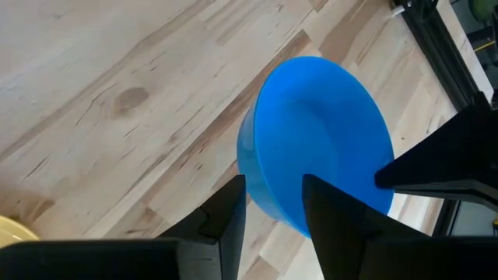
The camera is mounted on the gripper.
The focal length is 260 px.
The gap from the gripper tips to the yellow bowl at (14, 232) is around 19.1 centimeters.
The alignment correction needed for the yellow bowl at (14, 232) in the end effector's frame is 17.5 centimeters to the left and 6.3 centimeters down.
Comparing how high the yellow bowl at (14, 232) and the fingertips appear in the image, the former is lower.
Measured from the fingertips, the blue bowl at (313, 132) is 10.3 centimeters away.
